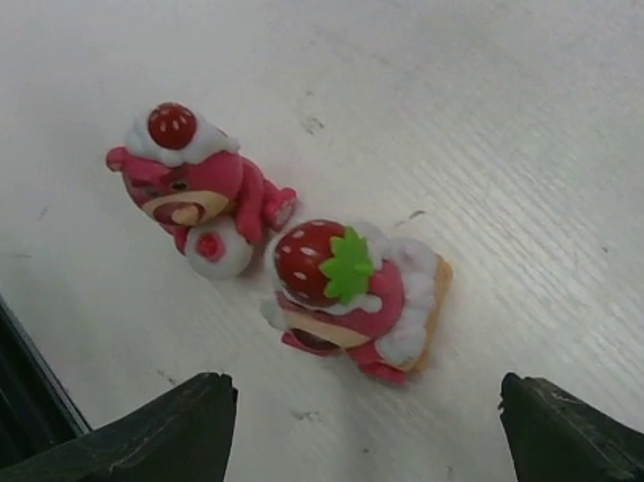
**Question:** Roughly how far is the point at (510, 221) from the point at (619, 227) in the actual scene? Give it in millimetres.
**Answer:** About 34 mm.

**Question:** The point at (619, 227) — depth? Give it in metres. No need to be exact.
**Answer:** About 0.19 m.

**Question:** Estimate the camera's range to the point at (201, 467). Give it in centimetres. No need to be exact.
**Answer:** About 12 cm.

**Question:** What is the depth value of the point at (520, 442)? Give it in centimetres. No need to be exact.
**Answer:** About 12 cm.

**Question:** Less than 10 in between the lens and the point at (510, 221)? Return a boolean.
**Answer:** True

